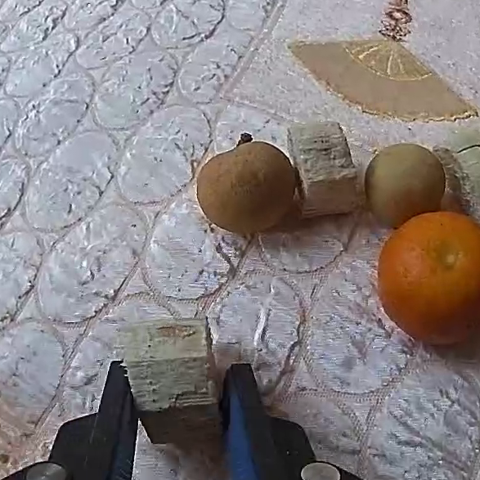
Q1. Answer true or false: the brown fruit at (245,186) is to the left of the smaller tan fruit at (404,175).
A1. true

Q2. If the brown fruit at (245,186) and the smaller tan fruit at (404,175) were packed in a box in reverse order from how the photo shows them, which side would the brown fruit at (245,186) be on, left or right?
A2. right

